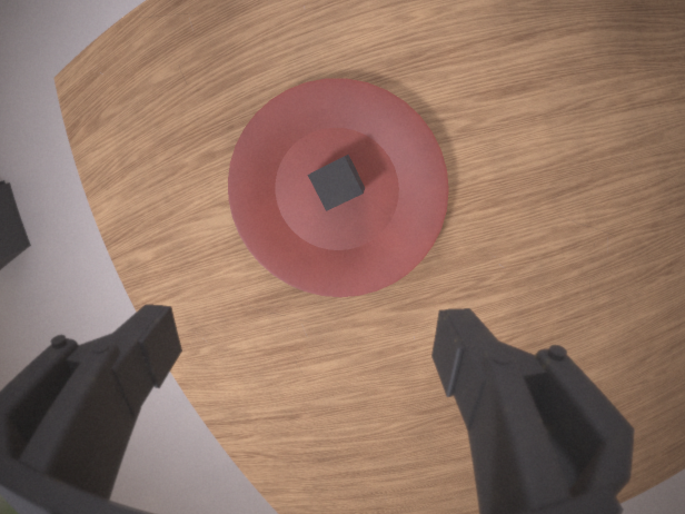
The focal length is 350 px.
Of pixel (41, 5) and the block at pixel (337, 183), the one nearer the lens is the block at pixel (337, 183).
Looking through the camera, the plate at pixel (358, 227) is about 350 millimeters away.
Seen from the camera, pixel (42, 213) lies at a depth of 1243 millimeters.
